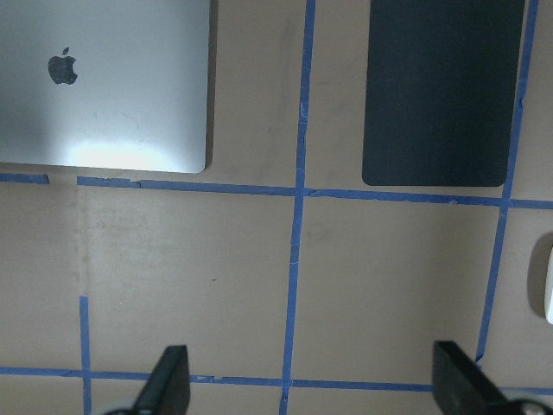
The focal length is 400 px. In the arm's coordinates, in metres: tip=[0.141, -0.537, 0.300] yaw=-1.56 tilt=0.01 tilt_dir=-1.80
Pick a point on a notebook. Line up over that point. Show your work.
Notebook: pixel (104, 83)
Spot straight below the gripper: (285, 227)
Offset right in the image ≈ -0.190 m
Offset up in the image ≈ 0.163 m
Image right, in the arm's axes = (cos(yaw), sin(yaw)) = (cos(-1.56), sin(-1.56)) = (0.011, -1.000)
Image up, in the arm's axes = (-sin(yaw), cos(yaw)) = (1.000, 0.011)
Move = offset right * image right + offset up * image up = -0.190 * (0.011, -1.000) + 0.163 * (1.000, 0.011) = (0.161, 0.192) m
Goal = tip + move = (0.141, -0.537) + (0.161, 0.192) = (0.302, -0.345) m
Length of the move = sqrt(0.161^2 + 0.192^2) = 0.251 m
Lined up before the move (within 0.02 m)? 0.251 >= 0.02, so no
